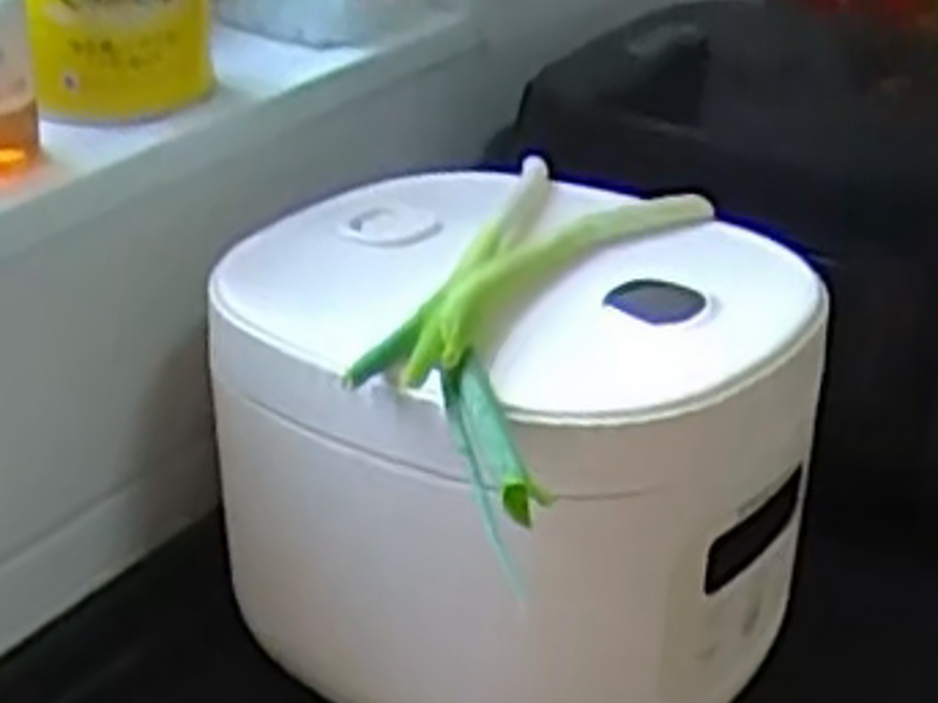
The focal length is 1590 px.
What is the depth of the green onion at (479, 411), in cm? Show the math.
Edges: (709, 202), (497, 551)
Physical size ≈ 16.0 cm
Apparent size = √((709 − 497)² + (551 − 202)²) = 408 px
Depth = focal length × physical size / apparent size = 1590 × 16.0 / 408 = 62.4 cm
